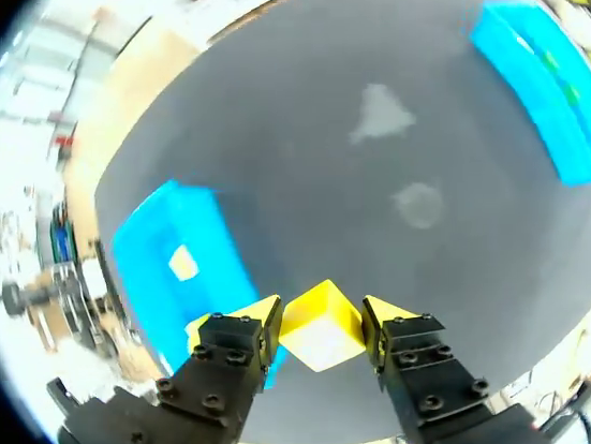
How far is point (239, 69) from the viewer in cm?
24.6

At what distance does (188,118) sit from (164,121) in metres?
0.059

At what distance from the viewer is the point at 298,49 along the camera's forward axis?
22.1 cm

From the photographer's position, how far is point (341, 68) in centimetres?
20.8

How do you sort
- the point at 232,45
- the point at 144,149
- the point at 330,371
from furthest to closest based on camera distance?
the point at 144,149 → the point at 232,45 → the point at 330,371

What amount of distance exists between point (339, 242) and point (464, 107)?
0.206m

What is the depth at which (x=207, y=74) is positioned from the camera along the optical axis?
263 mm

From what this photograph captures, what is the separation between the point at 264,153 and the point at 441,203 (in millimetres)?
193

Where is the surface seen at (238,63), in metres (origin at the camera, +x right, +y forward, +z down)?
(-0.084, 0.247, -0.213)

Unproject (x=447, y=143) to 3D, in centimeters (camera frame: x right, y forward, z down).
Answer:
(15.2, 18.0, -8.0)

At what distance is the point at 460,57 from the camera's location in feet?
0.528

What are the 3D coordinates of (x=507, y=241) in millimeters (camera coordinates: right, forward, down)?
(227, 163, 25)

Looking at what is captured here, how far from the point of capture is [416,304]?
19.8 centimetres

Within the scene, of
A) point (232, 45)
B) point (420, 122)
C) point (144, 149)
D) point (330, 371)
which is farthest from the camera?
point (144, 149)

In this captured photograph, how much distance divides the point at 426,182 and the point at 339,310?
160 mm

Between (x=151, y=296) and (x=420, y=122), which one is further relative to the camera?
(x=151, y=296)

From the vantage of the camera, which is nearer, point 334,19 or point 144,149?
point 334,19

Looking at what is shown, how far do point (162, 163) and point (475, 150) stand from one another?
40.7 cm

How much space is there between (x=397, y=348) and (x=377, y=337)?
1.4 cm

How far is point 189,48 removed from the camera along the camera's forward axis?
3.851 ft

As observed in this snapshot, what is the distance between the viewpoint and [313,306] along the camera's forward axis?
106 millimetres

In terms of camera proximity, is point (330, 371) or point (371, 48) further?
point (330, 371)

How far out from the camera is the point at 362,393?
218 millimetres
